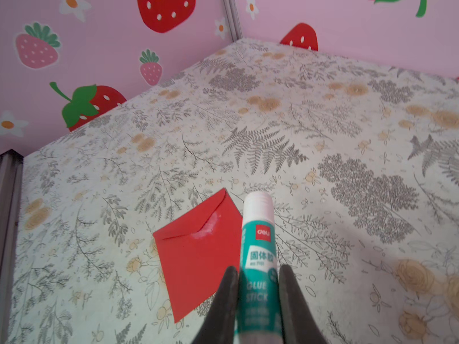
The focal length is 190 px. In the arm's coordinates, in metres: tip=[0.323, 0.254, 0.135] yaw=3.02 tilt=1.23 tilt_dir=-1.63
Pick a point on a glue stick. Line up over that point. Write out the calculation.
Glue stick: pixel (259, 313)
Where the gripper would land: (258, 278)
Error right in the image ≈ 0.003 m
Error up in the image ≈ -0.016 m
Image right, in the arm's axes = (cos(yaw), sin(yaw)) = (cos(3.02), sin(3.02)) = (-0.993, 0.121)
Image up, in the arm's axes = (-sin(yaw), cos(yaw)) = (-0.121, -0.993)
Move = error right × image right + error up × image up = 0.003 × (-0.993, 0.121) + (-0.016) × (-0.121, -0.993) = (-0.001, 0.016) m
Goal = tip + move = (0.323, 0.254) + (-0.001, 0.016) = (0.322, 0.270) m
Length of the move = √((-0.001)² + 0.016²) = 0.016 m
Lined up to begin with (within 0.02 m)? 0.016 < 0.02, so yes
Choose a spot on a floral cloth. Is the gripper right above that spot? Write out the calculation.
Floral cloth: pixel (391, 158)
Where the gripper would land: (258, 278)
Error right in the image ≈ 0.167 m
Error up in the image ≈ 0.167 m
Image right, in the arm's axes = (cos(yaw), sin(yaw)) = (cos(3.02), sin(3.02)) = (-0.993, 0.121)
Image up, in the arm's axes = (-sin(yaw), cos(yaw)) = (-0.121, -0.993)
Move = error right × image right + error up × image up = 0.167 × (-0.993, 0.121) + 0.167 × (-0.121, -0.993) = (-0.186, -0.146) m
Goal = tip + move = (0.323, 0.254) + (-0.186, -0.146) = (0.137, 0.108) m
Length of the move = √((-0.186)² + (-0.146)²) = 0.236 m
Lined up (within 0.02 m)? 0.236 ≥ 0.02, so no
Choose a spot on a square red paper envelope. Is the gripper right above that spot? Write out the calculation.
Square red paper envelope: pixel (198, 241)
Where the gripper would land: (258, 278)
Error right in the image ≈ -0.100 m
Error up in the image ≈ 0.076 m
Image right, in the arm's axes = (cos(yaw), sin(yaw)) = (cos(3.02), sin(3.02)) = (-0.993, 0.121)
Image up, in the arm's axes = (-sin(yaw), cos(yaw)) = (-0.121, -0.993)
Move = error right × image right + error up × image up = -0.100 × (-0.993, 0.121) + 0.076 × (-0.121, -0.993) = (0.090, -0.088) m
Goal = tip + move = (0.323, 0.254) + (0.090, -0.088) = (0.413, 0.166) m
Length of the move = √(0.090² + (-0.088)²) = 0.126 m
Lined up (within 0.02 m)? 0.126 ≥ 0.02, so no
